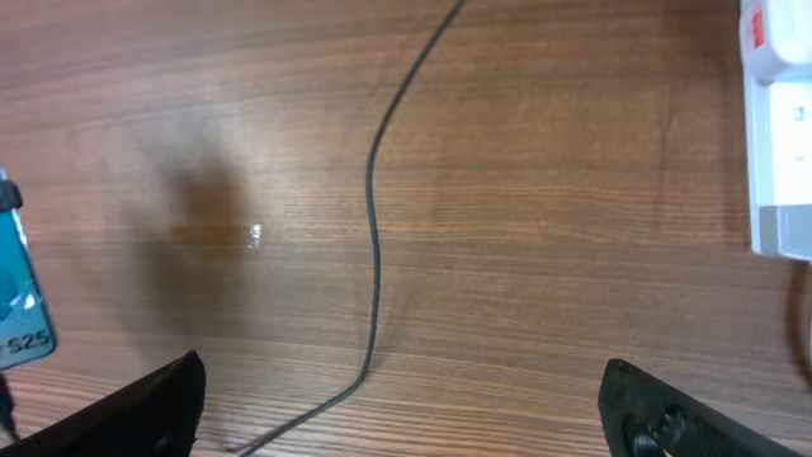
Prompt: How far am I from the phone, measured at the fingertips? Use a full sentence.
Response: Measured at the fingertips, my distance to the phone is 10.9 inches.

